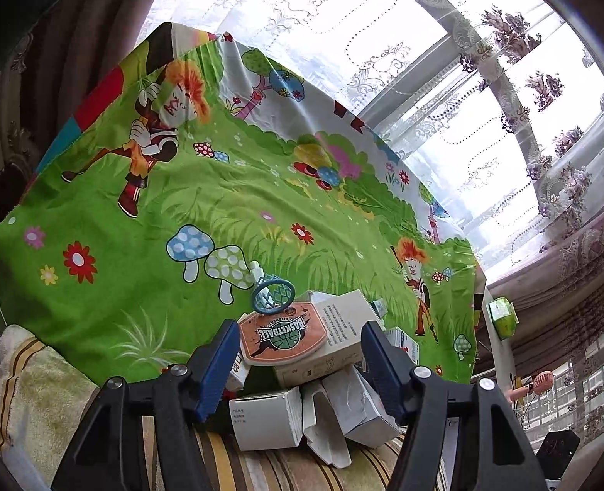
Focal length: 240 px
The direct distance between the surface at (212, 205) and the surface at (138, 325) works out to 16.8 cm.
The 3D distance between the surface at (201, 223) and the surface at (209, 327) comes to 11.5 cm.
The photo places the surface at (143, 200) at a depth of 20.6 cm.
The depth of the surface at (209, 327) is 19.5 cm.
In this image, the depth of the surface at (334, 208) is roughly 46.1 cm.
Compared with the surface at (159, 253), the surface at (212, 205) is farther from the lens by 8.0 cm.
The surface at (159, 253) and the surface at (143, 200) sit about 6.5 cm from each other.
